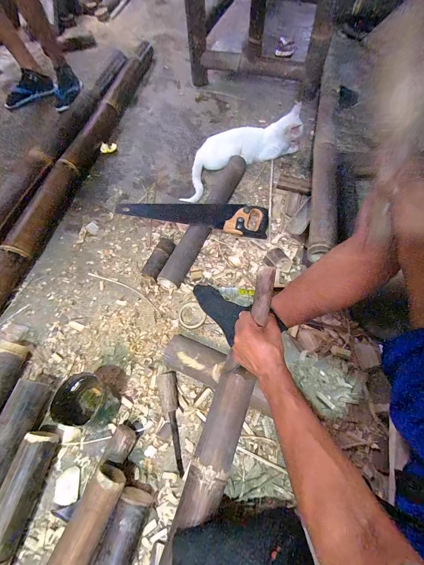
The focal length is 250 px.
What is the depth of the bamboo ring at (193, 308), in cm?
69.2
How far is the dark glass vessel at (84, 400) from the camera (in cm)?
55.3
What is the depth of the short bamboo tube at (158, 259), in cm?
75.3
